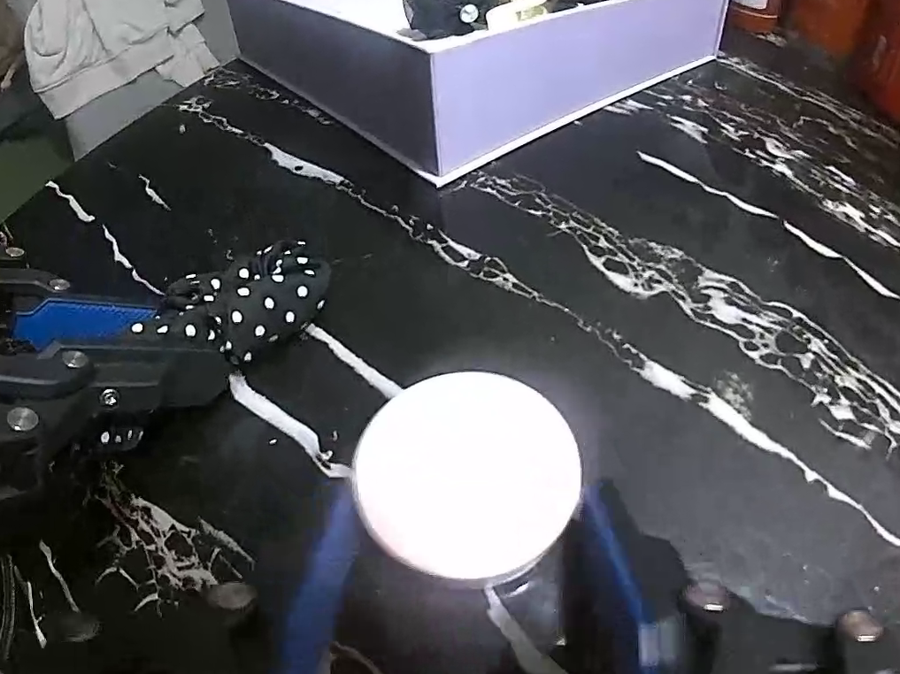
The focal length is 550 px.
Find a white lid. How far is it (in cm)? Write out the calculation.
Location: (469, 463)
Opposite edges: (353, 476), (580, 476)
Span in the image = 580 - 353 = 227 px
True span ≈ 5.0 cm
Distance from the camera = focal length × true span / span in the image = 550 × 5.0 / 227 = 12.1 cm
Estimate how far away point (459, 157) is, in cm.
20.7
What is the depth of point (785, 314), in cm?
16.8
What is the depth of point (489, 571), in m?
0.10
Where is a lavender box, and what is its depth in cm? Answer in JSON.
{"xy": [479, 96], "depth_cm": 19.1}
